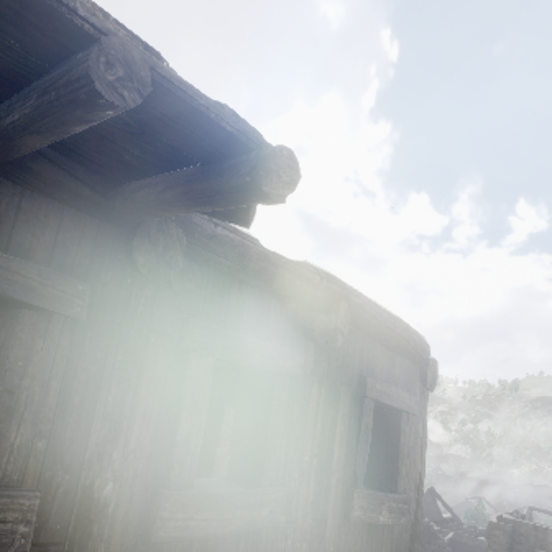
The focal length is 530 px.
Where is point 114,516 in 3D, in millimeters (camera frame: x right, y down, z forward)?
(-969, 1447, 3081)

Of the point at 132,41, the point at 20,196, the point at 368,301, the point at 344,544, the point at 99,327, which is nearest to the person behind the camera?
the point at 132,41

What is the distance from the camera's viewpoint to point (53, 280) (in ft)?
9.52

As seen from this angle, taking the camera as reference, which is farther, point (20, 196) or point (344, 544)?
point (344, 544)

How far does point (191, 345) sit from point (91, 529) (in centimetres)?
128

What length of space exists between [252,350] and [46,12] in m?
2.73

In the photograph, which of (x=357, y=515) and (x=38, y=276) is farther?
(x=357, y=515)

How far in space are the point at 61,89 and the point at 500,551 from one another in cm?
3198

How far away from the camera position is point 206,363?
372 centimetres

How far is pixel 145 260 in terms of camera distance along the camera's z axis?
3395 millimetres

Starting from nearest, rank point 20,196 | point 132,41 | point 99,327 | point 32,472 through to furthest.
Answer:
point 132,41
point 32,472
point 20,196
point 99,327

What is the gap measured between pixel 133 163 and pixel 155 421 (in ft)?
5.33

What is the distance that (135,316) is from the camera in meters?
3.33

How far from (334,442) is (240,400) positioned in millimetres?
1115

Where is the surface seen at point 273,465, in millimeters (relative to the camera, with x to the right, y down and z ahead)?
(-19, 1540, 4153)

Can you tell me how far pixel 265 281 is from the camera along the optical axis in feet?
14.1

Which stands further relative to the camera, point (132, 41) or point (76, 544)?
point (76, 544)

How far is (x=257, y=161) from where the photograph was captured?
232cm

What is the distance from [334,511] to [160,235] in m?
3.10

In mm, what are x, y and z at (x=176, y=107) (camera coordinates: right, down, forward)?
(-399, -672, 2183)

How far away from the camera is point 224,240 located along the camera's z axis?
13.0 ft

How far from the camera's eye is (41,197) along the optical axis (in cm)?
303

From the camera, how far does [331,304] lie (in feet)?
16.3
